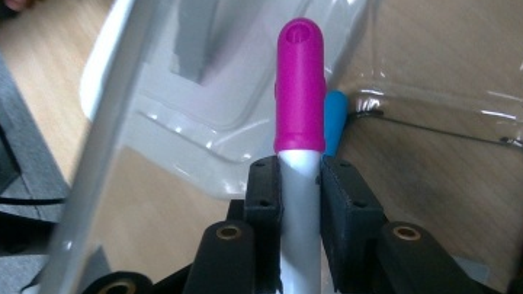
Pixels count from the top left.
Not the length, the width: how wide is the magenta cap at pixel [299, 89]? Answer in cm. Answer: Close to 1.6 centimeters.
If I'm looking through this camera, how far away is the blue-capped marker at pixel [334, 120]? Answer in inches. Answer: 6.5 inches, roughly.
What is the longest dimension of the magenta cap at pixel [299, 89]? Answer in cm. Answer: Somewhere around 4.1 centimeters.
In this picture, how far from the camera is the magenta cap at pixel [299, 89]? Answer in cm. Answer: Depth: 9.6 centimeters.
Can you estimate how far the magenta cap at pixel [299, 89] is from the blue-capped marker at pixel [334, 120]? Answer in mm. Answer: Approximately 75 millimeters.
